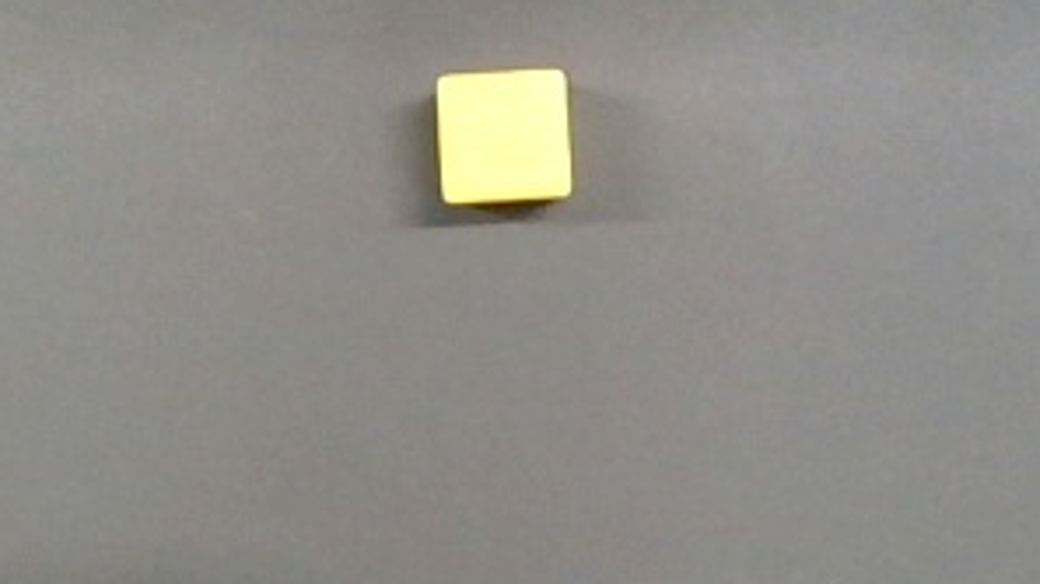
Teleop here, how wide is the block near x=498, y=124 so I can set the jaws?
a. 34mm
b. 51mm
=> b. 51mm
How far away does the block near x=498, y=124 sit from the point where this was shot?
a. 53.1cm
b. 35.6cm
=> a. 53.1cm
